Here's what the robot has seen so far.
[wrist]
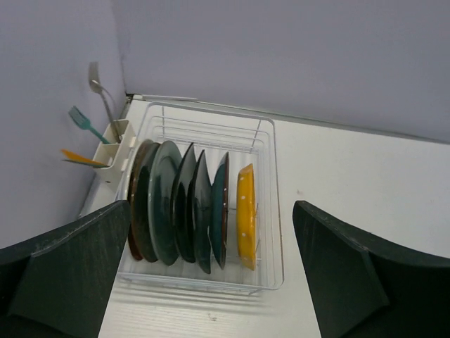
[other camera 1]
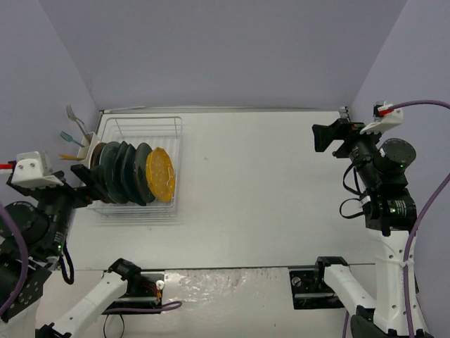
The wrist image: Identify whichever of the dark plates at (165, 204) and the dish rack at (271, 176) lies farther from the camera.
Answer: The dish rack, I'd say.
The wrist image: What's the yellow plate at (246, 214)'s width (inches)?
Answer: That'd be about 1.2 inches.
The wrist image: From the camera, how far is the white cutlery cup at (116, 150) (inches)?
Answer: The depth is 21.2 inches.
